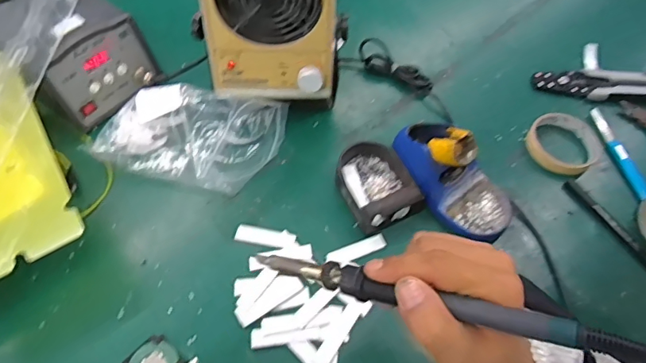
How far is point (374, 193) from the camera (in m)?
0.532
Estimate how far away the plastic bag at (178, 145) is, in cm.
55.8
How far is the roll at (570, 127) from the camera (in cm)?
60.5
